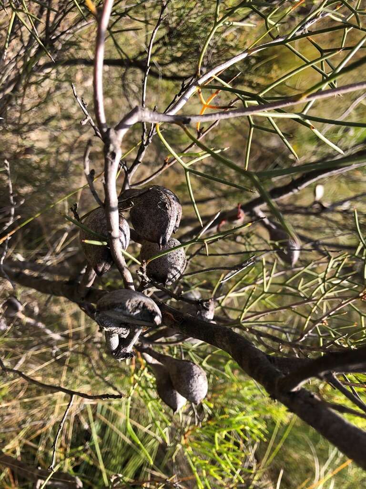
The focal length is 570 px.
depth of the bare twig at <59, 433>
0.267 m.
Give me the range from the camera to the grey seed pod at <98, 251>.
0.241 m.
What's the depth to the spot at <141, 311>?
0.213 m.
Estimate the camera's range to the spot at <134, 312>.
0.213 m.
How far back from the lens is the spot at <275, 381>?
0.193 m.
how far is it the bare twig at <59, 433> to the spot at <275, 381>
0.124 m.
